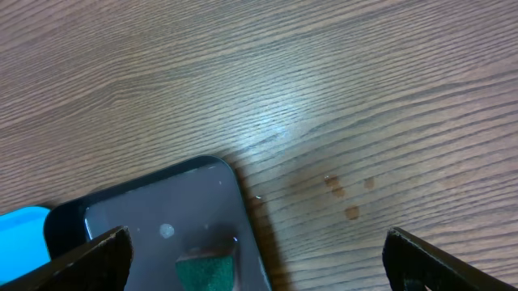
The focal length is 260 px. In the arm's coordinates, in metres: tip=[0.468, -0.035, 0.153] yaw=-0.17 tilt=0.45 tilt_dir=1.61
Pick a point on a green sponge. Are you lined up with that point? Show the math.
Green sponge: pixel (205, 271)
Spot straight below the gripper: (273, 182)
Error right in the image ≈ -0.058 m
Error up in the image ≈ -0.075 m
Image right, in the arm's axes = (cos(yaw), sin(yaw)) = (cos(-0.17), sin(-0.17)) = (0.986, -0.169)
Image up, in the arm's axes = (-sin(yaw), cos(yaw)) = (0.169, 0.986)
Move = error right × image right + error up × image up = -0.058 × (0.986, -0.169) + (-0.075) × (0.169, 0.986) = (-0.070, -0.064) m
Target = tip + move = (0.468, -0.035) + (-0.070, -0.064) = (0.398, -0.099) m
Length of the move = √((-0.070)² + (-0.064)²) = 0.095 m
Lined up (within 0.02 m)? 0.095 ≥ 0.02, so no
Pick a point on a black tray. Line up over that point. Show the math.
Black tray: pixel (162, 214)
Spot straight below the gripper: (273, 182)
Error right in the image ≈ -0.110 m
Error up in the image ≈ -0.033 m
Image right, in the arm's axes = (cos(yaw), sin(yaw)) = (cos(-0.17), sin(-0.17)) = (0.986, -0.169)
Image up, in the arm's axes = (-sin(yaw), cos(yaw)) = (0.169, 0.986)
Move = error right × image right + error up × image up = -0.110 × (0.986, -0.169) + (-0.033) × (0.169, 0.986) = (-0.114, -0.014) m
Target = tip + move = (0.468, -0.035) + (-0.114, -0.014) = (0.354, -0.049) m
Length of the move = √((-0.114)² + (-0.014)²) = 0.115 m
Lined up before moving (within 0.02 m)? 0.115 ≥ 0.02, so no
